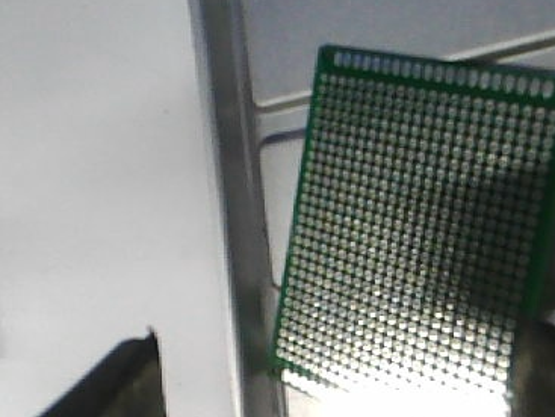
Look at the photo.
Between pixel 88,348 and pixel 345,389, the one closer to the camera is pixel 345,389.
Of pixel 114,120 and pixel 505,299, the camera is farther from pixel 114,120.
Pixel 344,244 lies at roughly 166 millimeters from the camera.
